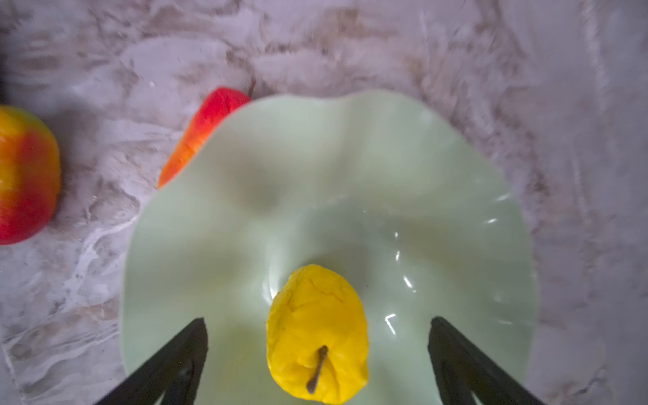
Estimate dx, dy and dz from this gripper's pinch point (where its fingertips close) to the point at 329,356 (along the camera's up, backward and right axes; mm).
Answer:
(-22, -18, 6)

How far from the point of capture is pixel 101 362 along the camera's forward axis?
0.175 m

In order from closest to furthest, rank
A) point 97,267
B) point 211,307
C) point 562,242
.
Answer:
point 211,307 → point 97,267 → point 562,242

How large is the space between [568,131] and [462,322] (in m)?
0.172

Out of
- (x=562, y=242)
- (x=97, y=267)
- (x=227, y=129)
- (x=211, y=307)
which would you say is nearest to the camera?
(x=227, y=129)

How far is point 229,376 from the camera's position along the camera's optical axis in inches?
5.76

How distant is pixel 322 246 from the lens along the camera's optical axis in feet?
0.579

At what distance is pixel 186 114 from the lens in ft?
0.541

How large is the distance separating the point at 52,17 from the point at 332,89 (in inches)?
7.72

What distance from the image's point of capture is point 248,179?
0.129 meters

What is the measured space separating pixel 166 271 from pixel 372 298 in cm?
14.4

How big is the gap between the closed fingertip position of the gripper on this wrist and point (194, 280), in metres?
0.083

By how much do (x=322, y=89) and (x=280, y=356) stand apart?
0.534 ft

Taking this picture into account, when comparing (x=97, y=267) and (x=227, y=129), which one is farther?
(x=97, y=267)

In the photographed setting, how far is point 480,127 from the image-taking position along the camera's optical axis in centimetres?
18.1

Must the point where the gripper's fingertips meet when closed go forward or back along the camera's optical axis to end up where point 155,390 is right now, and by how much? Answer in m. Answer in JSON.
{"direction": "back", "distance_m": 0.030}

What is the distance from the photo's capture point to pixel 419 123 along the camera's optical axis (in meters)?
0.118

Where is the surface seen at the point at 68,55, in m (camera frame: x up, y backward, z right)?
(0.094, -0.156, -0.174)

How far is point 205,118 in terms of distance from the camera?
0.430 feet

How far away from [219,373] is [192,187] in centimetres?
11.4

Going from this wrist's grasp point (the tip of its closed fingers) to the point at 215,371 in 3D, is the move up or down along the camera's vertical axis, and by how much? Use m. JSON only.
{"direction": "down", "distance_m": 0.050}

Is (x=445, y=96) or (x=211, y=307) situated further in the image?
(x=445, y=96)

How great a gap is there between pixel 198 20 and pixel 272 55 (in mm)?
55

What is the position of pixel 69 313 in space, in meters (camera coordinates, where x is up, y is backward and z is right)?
(-0.080, -0.170, -0.189)

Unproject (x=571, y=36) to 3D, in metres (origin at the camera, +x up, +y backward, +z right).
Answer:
(0.122, -0.179, 0.200)

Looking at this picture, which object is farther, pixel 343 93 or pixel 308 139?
pixel 343 93

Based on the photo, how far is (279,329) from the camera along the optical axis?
0.116 meters
